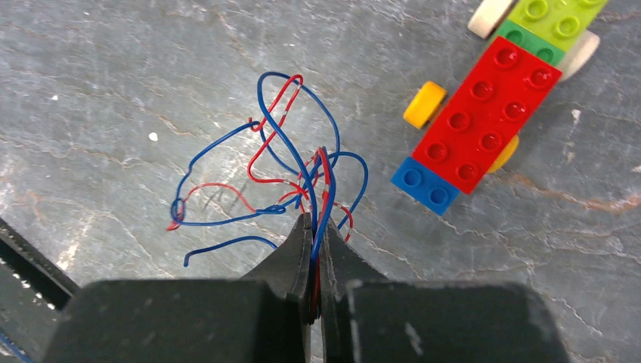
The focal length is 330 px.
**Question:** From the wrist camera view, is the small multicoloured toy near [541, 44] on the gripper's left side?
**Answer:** Nope.

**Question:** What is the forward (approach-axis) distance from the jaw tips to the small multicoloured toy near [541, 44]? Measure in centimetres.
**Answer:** 6.5 cm.

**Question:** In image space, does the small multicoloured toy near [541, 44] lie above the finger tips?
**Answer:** Yep.

